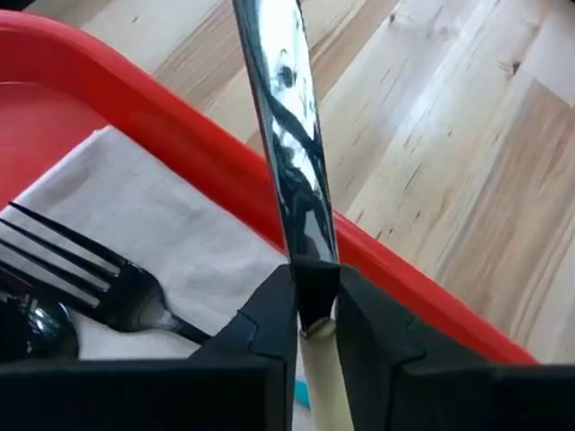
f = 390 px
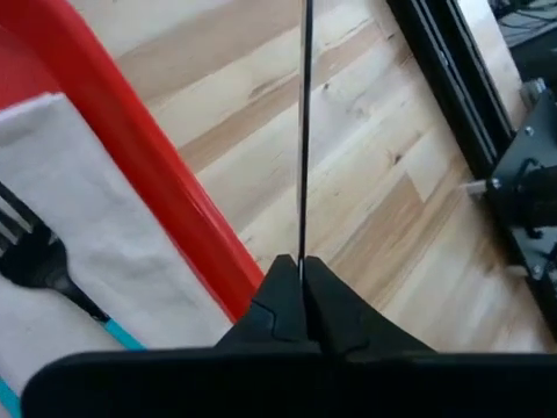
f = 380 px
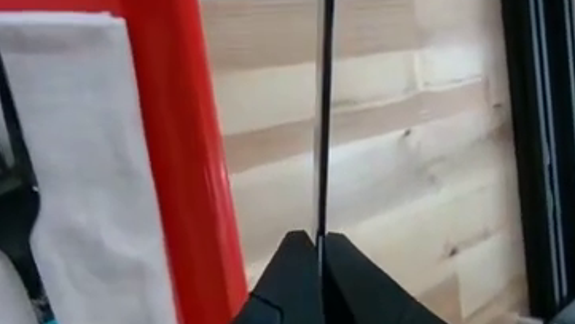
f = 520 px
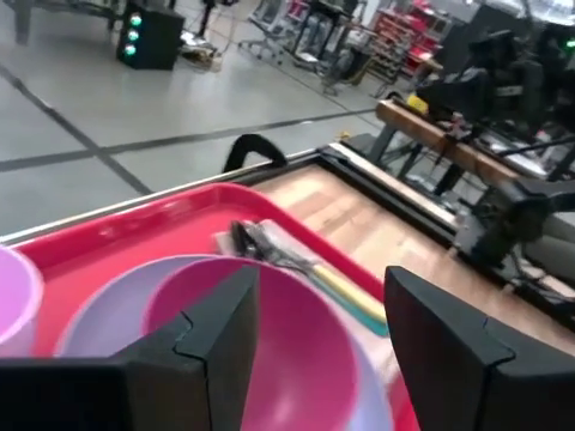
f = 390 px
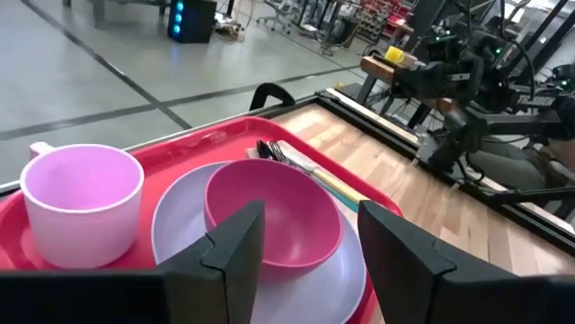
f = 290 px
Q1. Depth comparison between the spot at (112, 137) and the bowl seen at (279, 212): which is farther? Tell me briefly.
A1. The spot at (112, 137), I'd say.

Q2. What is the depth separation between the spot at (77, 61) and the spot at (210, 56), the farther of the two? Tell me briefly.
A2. Estimated 98.2 cm.

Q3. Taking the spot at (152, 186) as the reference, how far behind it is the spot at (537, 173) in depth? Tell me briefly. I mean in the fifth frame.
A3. My estimate is 135.2 cm.

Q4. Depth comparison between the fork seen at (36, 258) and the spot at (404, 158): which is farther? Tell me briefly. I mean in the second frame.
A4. The spot at (404, 158) is farther.

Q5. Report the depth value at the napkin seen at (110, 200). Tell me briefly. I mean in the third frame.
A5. Roughly 18.6 cm.

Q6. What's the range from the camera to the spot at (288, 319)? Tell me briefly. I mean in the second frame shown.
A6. The camera is 6.9 cm from the spot at (288, 319).

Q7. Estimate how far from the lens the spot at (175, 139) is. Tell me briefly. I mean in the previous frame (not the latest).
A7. Roughly 245.9 cm from the viewpoint.

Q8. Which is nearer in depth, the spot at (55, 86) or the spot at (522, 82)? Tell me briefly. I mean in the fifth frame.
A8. the spot at (522, 82)

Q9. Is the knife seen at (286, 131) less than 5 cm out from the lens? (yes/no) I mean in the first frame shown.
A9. no

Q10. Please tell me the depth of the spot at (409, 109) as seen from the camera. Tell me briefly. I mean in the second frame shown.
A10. It's about 33.8 cm away.

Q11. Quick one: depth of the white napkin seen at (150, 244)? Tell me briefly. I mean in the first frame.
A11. Roughly 16.1 cm from the viewpoint.

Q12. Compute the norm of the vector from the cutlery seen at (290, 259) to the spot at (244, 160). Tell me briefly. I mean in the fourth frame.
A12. Roughly 27.0 cm in a straight line.

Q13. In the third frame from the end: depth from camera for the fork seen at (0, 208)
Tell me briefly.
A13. It's about 16.5 cm away.

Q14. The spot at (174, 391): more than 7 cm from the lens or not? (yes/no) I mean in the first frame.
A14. no

